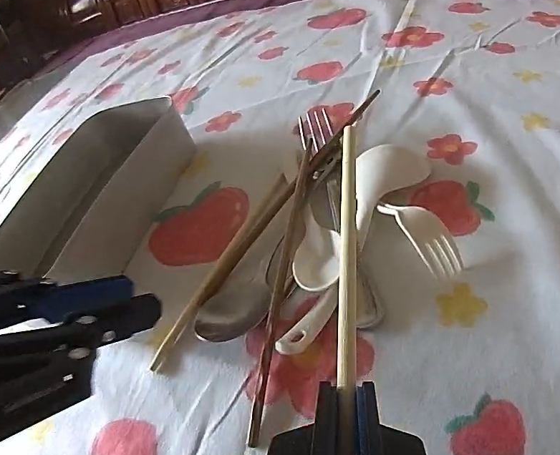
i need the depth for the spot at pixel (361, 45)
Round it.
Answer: Roughly 0.46 m
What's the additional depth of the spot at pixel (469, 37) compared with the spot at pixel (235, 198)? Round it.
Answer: Roughly 0.10 m
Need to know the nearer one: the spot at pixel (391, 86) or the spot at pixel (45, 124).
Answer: The spot at pixel (391, 86)
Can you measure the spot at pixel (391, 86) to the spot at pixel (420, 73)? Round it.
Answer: Roughly 0.04 m
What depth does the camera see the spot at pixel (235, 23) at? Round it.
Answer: Roughly 0.66 m
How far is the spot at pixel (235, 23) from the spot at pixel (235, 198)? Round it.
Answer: Roughly 0.45 m
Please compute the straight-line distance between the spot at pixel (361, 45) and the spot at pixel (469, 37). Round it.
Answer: Roughly 0.12 m
